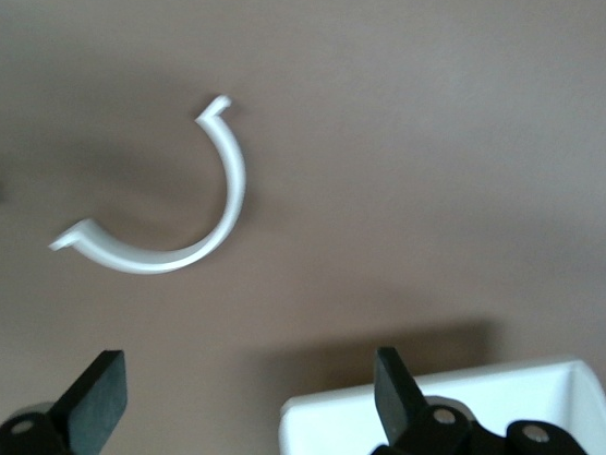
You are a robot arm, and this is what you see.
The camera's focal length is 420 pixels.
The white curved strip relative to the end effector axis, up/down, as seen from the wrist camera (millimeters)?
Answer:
10 mm up
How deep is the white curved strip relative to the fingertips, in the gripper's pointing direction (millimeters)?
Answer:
211 mm
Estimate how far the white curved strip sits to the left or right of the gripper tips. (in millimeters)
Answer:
162 mm left
